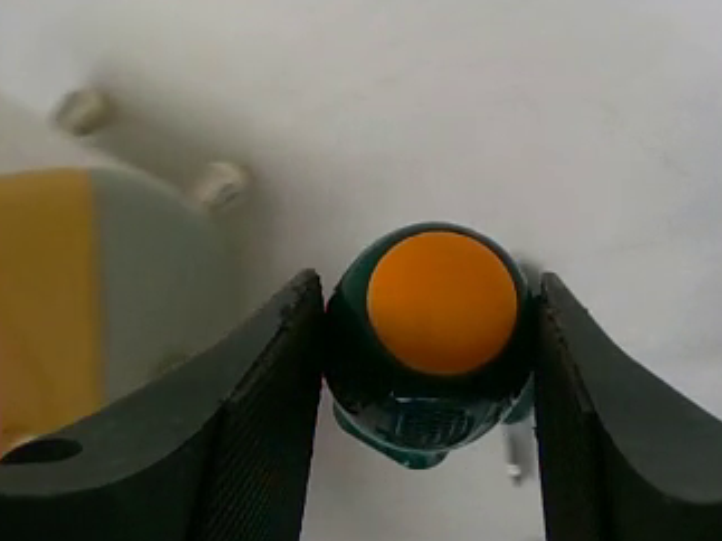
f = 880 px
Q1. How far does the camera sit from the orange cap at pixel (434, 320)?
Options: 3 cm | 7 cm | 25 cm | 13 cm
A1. 13 cm

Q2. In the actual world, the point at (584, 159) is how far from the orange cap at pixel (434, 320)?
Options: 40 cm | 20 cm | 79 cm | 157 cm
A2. 20 cm

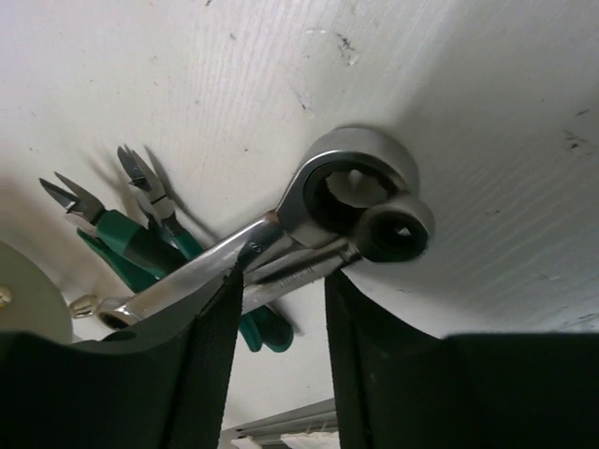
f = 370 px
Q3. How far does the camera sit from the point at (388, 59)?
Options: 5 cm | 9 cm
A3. 9 cm

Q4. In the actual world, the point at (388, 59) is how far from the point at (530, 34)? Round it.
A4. 3 cm

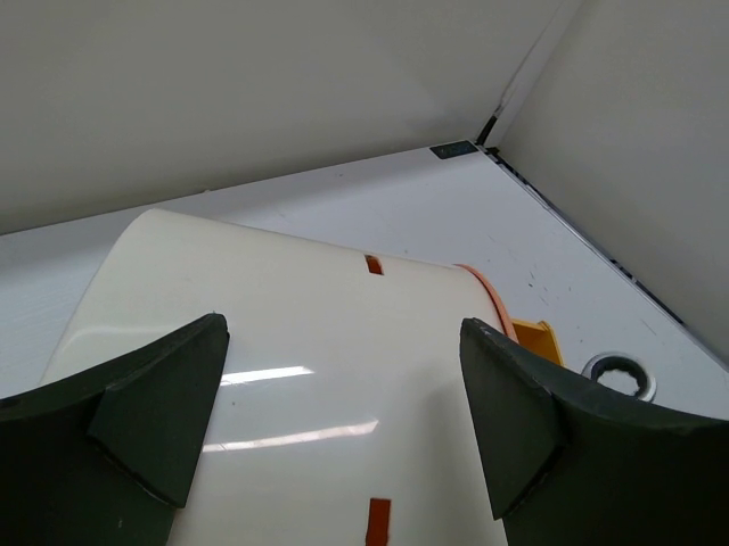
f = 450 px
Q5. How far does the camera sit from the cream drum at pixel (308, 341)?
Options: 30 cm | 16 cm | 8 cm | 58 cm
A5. 16 cm

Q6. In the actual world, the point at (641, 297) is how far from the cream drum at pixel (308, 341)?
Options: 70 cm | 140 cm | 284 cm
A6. 70 cm

